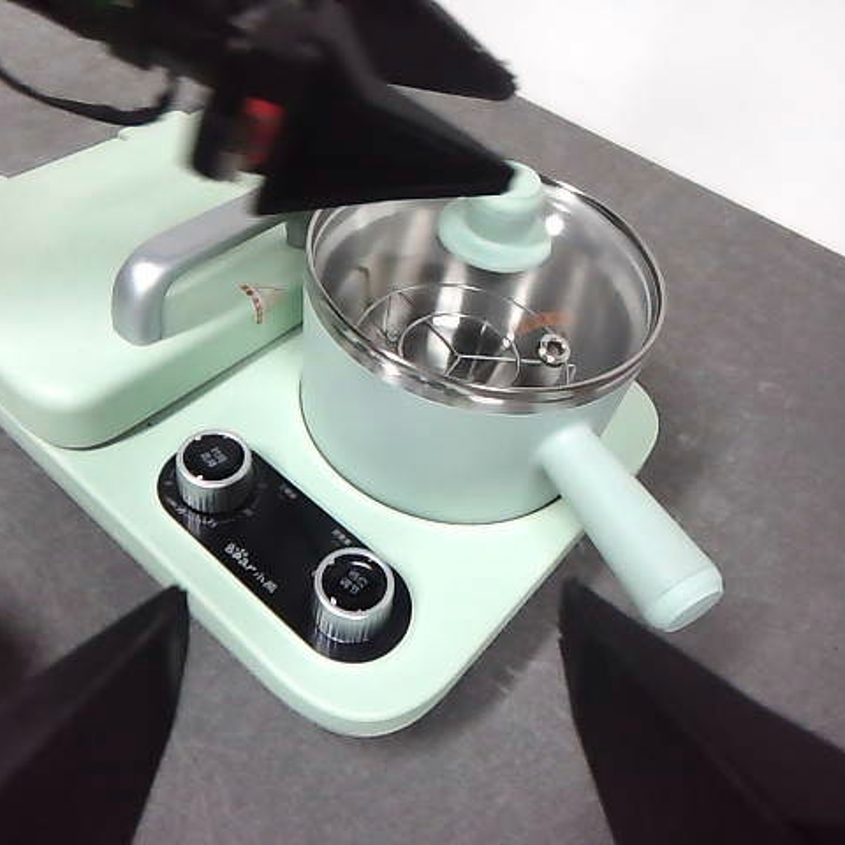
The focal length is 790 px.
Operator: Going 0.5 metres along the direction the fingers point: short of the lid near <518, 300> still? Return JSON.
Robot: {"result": false}
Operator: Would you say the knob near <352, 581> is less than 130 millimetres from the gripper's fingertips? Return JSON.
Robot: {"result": false}
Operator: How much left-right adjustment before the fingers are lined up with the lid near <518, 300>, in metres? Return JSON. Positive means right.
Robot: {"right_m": 0.071}
